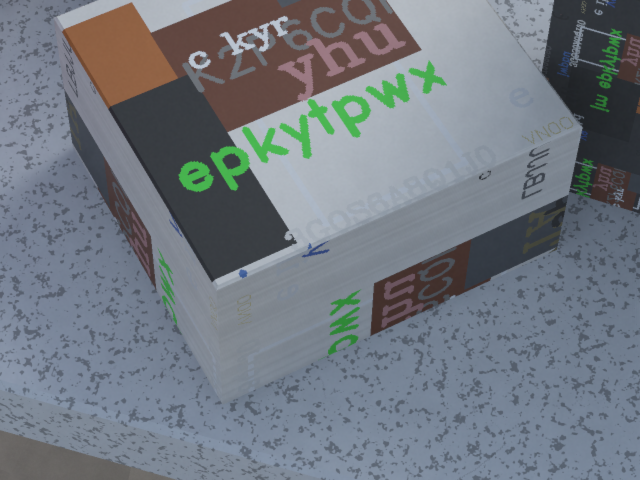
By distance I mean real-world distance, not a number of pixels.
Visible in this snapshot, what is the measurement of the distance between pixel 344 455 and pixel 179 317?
60mm

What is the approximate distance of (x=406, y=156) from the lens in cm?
53.2

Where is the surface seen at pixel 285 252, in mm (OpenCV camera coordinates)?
(-9, 3, 515)

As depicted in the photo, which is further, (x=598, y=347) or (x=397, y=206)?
(x=598, y=347)

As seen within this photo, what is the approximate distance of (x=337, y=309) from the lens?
0.55 meters

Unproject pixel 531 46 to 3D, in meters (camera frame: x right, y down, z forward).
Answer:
(0.066, -0.060, 0.631)

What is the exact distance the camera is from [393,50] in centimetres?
55.1

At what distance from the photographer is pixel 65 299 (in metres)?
0.58

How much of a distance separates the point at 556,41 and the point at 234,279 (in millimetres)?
113

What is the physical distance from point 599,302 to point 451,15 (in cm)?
9.4

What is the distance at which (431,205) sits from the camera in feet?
1.74

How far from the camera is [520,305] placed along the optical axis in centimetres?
58.0

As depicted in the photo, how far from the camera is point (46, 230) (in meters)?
0.59

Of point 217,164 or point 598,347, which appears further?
point 598,347

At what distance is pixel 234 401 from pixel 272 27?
10.4cm

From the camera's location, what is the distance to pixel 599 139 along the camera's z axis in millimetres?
575

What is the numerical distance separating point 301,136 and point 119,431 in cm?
10.0

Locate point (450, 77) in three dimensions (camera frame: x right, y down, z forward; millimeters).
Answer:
(35, -44, 546)

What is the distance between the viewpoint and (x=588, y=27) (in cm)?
53.8

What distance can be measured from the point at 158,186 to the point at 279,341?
0.06m
